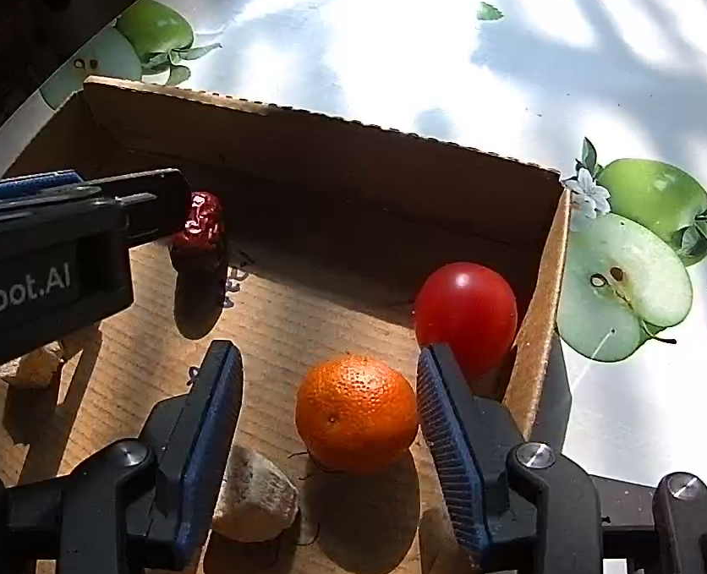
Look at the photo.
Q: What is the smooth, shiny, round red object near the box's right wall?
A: It looks like a tomato.
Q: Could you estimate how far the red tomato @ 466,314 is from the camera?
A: 13.7 cm
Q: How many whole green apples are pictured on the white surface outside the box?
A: Two
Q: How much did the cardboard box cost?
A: Can't tell from the photo
